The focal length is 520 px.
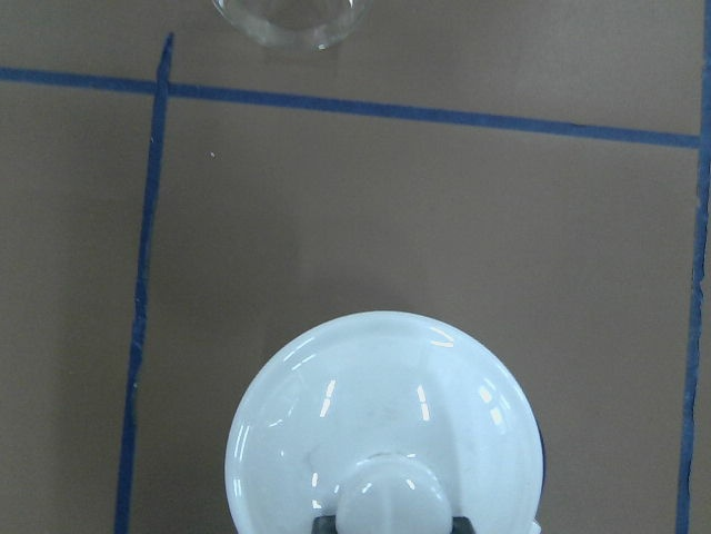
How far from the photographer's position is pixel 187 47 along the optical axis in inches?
14.69

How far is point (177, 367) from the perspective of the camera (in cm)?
36.6

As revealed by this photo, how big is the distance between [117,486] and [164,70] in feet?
0.977

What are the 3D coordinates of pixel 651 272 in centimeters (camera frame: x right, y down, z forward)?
(21.6, 0.2, 37.5)

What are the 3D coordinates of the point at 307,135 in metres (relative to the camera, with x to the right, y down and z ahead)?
(-0.035, -0.097, 0.373)

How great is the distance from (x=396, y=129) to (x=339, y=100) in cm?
4.6

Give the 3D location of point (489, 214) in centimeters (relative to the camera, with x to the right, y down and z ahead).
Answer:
(9.7, -4.0, 37.4)

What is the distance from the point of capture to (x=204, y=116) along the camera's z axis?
372 millimetres

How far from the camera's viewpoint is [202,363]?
36.7cm

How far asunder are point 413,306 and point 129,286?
0.203 metres

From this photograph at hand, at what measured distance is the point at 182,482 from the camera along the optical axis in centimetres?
36.3

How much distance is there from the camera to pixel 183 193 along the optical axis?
1.214 ft

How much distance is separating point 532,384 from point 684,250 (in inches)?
5.86

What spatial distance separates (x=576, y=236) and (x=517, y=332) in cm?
8.2

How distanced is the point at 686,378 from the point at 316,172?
1.008 feet

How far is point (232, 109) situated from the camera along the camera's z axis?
14.66 inches

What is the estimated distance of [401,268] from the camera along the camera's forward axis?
1.220 ft

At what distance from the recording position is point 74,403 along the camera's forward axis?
363mm
